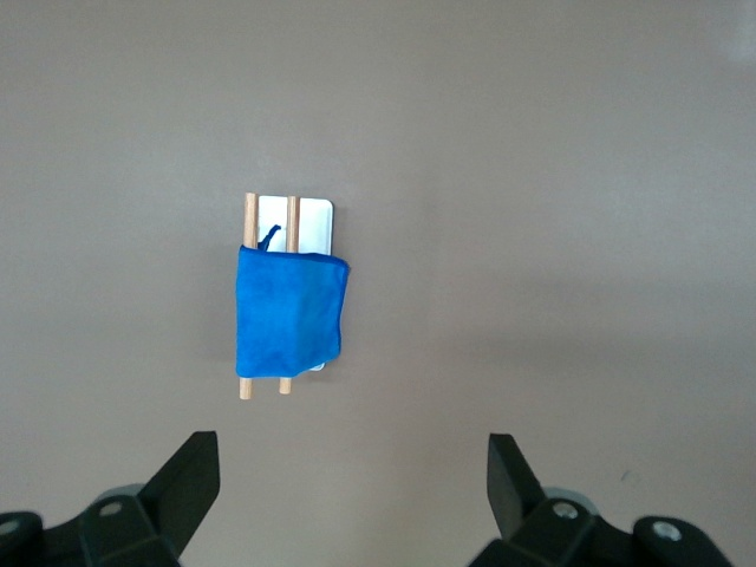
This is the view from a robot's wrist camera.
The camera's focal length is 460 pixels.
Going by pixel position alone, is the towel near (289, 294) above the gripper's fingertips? Yes.
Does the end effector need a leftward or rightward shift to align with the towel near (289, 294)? The answer is left.
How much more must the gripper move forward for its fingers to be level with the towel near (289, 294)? 37.9 cm forward.
